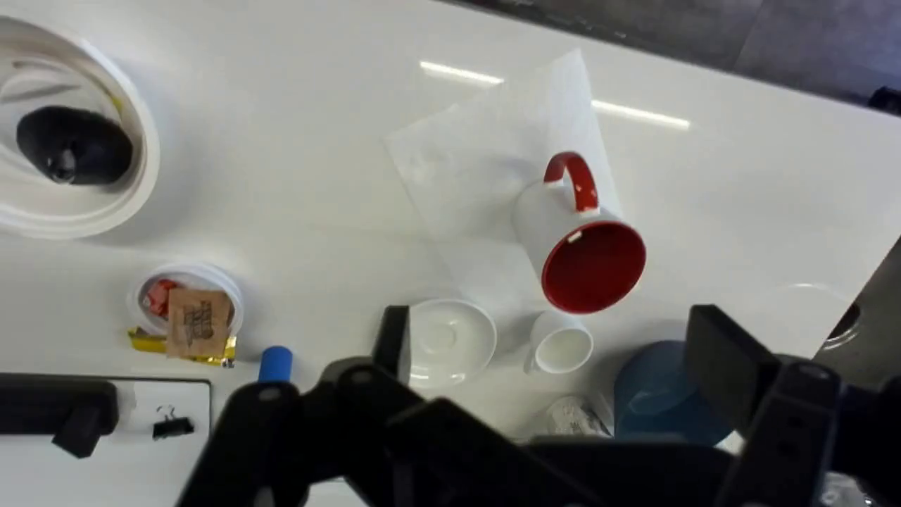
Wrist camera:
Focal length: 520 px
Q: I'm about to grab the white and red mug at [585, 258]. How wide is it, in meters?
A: Approximately 0.073 m.
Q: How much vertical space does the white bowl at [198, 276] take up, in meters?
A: Approximately 0.023 m.
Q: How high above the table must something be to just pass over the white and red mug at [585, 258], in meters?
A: Approximately 0.108 m.
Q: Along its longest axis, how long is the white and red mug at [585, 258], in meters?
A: Approximately 0.125 m.
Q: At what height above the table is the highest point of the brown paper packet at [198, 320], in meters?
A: Approximately 0.040 m.
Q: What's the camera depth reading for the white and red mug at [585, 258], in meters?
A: Approximately 0.443 m.
